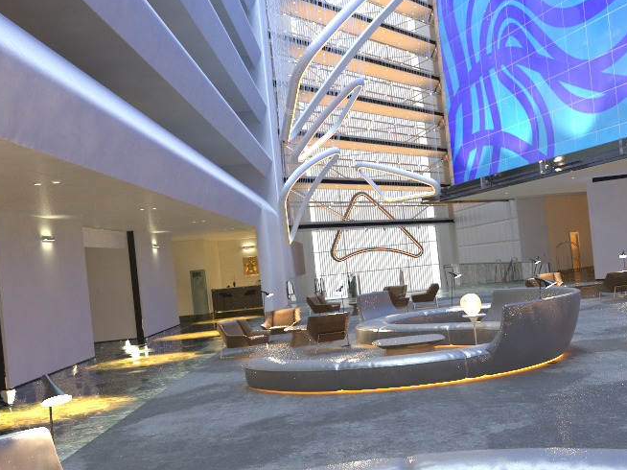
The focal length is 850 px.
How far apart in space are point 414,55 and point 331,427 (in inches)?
2039

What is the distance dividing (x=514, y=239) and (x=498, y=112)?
12167 mm

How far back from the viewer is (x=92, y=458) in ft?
30.0

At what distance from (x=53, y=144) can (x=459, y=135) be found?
106ft

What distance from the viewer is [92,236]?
24201 mm

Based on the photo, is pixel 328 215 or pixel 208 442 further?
pixel 328 215

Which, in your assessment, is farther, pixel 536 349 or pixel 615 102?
pixel 615 102

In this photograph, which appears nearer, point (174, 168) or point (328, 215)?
point (174, 168)

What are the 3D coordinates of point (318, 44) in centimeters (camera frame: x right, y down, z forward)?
(16, -544, 2446)

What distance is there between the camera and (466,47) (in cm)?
3960

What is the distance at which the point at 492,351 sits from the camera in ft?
37.7

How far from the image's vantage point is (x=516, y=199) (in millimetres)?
46528

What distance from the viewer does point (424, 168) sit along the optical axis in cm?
5811

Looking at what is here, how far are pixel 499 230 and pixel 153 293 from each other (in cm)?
2662

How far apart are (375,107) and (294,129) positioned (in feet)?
85.9

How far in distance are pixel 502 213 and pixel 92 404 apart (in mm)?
38706

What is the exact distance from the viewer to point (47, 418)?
1239cm

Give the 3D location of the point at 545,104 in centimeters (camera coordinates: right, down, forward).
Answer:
(918, -519, 3327)

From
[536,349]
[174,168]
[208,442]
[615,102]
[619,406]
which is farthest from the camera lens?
[615,102]

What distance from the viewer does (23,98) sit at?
9357 millimetres

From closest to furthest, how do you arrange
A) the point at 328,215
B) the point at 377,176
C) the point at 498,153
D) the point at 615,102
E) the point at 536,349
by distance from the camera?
the point at 536,349 < the point at 615,102 < the point at 498,153 < the point at 328,215 < the point at 377,176

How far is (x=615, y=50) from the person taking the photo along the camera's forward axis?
93.7 ft

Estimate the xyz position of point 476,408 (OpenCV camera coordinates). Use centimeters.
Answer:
(184, 196, 949)
